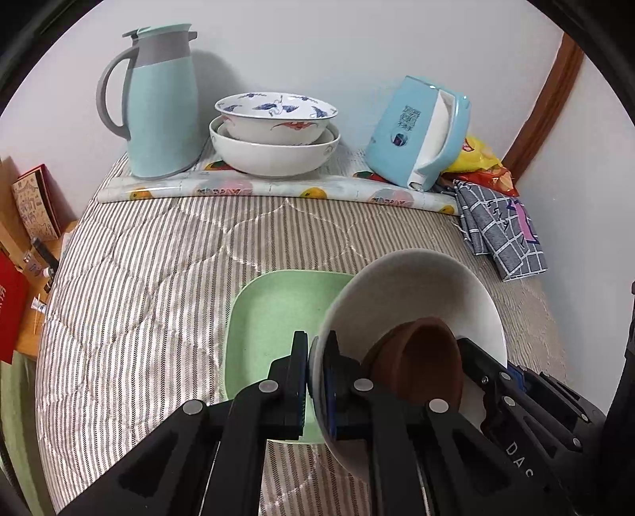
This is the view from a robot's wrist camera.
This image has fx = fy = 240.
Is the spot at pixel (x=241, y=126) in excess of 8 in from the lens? Yes
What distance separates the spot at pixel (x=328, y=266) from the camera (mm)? Approx. 277 mm
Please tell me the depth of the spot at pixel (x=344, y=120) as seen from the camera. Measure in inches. Approx. 16.4 in
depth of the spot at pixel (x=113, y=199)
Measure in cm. Approx. 25.5 cm
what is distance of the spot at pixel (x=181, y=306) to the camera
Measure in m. Approx. 0.216 m
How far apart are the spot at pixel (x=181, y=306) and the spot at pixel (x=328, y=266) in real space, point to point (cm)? Approx. 16.5 cm
